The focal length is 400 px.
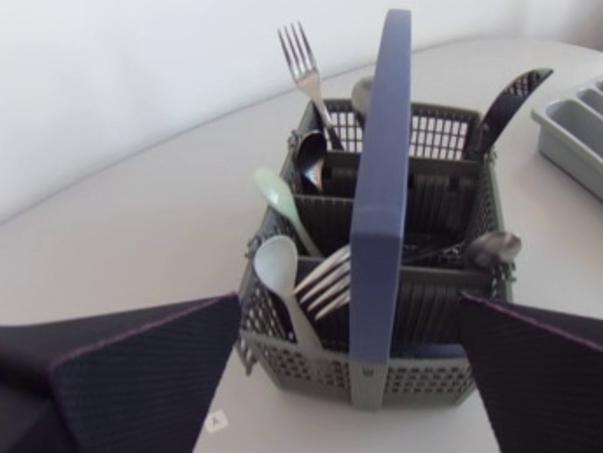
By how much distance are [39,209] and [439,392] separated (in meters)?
0.526

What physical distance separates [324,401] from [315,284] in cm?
11.1

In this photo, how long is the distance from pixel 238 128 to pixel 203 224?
16.4cm

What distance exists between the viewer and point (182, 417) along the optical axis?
0.076 meters

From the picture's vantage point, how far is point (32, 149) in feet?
1.422

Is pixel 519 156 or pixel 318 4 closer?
pixel 519 156

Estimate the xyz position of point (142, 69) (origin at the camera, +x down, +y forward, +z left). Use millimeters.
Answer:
(-195, 449, 207)

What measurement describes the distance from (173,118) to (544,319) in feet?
1.751

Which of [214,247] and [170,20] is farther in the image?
[170,20]

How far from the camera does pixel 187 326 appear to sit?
0.080 metres

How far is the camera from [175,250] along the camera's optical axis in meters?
0.393

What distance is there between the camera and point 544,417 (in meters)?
0.061

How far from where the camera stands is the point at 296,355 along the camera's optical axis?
0.235 metres

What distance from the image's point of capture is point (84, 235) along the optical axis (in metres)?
0.421

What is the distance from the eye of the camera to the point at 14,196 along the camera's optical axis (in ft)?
1.501

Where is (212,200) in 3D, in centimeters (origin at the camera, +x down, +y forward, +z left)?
(-2.8, 43.3, 9.9)

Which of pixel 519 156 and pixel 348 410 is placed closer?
pixel 348 410
